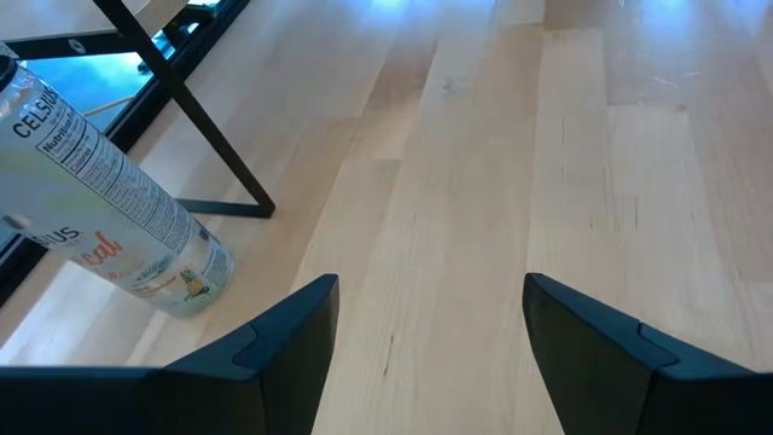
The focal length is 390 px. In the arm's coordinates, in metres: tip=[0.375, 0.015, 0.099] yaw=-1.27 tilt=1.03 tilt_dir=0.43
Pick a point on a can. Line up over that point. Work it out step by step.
Can: pixel (85, 203)
Spot straight below the gripper: (457, 391)
Error right in the image ≈ -0.150 m
Error up in the image ≈ 0.060 m
Image right, in the arm's axes = (cos(yaw), sin(yaw)) = (cos(-1.27), sin(-1.27)) = (0.296, -0.955)
Image up, in the arm's axes = (-sin(yaw), cos(yaw)) = (0.955, 0.296)
Move = error right × image right + error up × image up = -0.150 × (0.296, -0.955) + 0.060 × (0.955, 0.296) = (0.013, 0.161) m
Goal = tip + move = (0.375, 0.015) + (0.013, 0.161) = (0.388, 0.176) m
Length of the move = √(0.013² + 0.161²) = 0.162 m
Lined up already (within 0.02 m)? 0.162 ≥ 0.02, so no
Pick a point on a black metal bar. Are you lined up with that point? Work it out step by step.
Black metal bar: pixel (210, 132)
Spot straight below the gripper: (457, 391)
Error right in the image ≈ -0.120 m
Error up in the image ≈ 0.126 m
Image right, in the arm's axes = (cos(yaw), sin(yaw)) = (cos(-1.27), sin(-1.27)) = (0.296, -0.955)
Image up, in the arm's axes = (-sin(yaw), cos(yaw)) = (0.955, 0.296)
Move = error right × image right + error up × image up = -0.120 × (0.296, -0.955) + 0.126 × (0.955, 0.296) = (0.085, 0.152) m
Goal = tip + move = (0.375, 0.015) + (0.085, 0.152) = (0.460, 0.167) m
Length of the move = √(0.085² + 0.152²) = 0.174 m
Lined up (within 0.02 m)? 0.174 ≥ 0.02, so no
